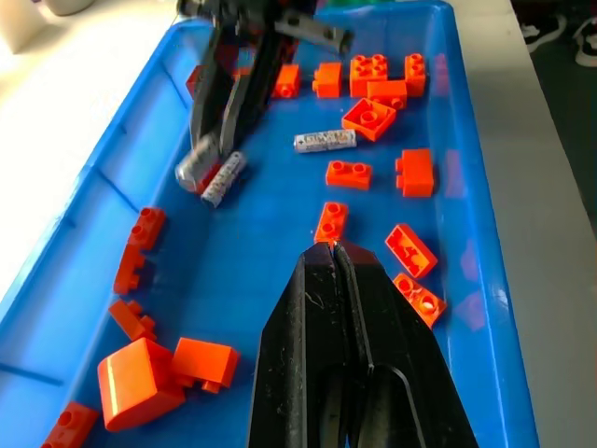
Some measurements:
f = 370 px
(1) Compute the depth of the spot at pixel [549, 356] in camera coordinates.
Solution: The depth is 18.1cm.
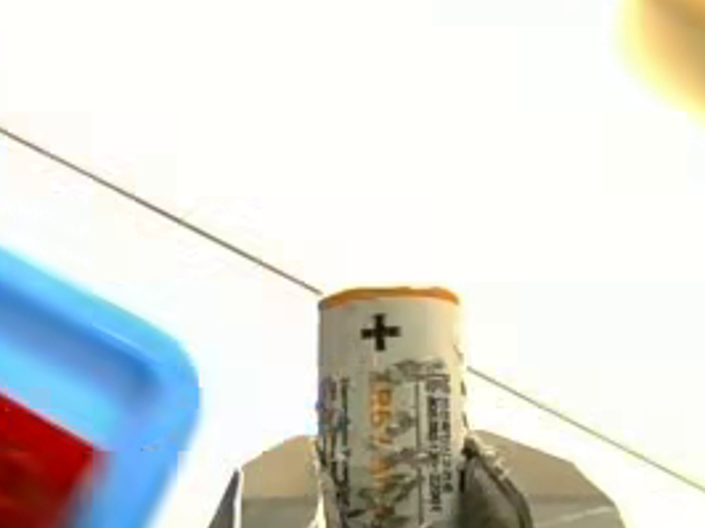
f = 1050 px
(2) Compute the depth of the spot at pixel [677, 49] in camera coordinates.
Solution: The depth is 44.5cm.
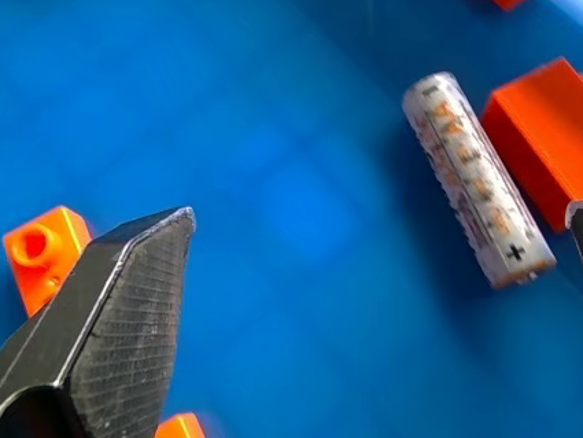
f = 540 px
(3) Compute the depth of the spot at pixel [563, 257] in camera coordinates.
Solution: The depth is 12.0cm.
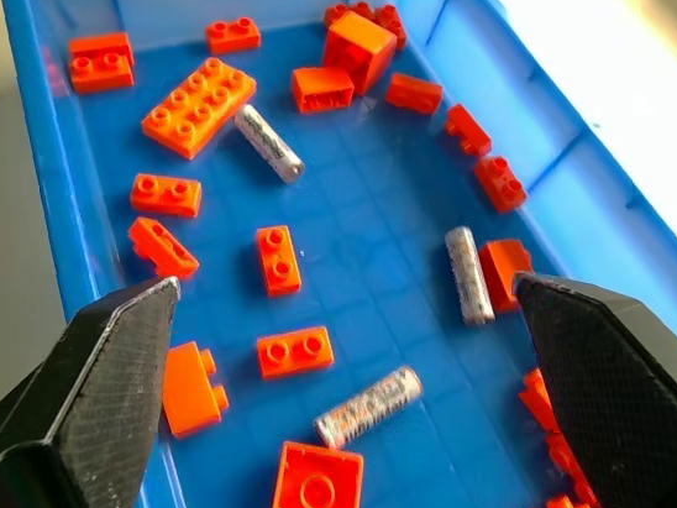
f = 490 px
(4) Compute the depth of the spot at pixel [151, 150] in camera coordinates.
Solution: The depth is 24.0cm.
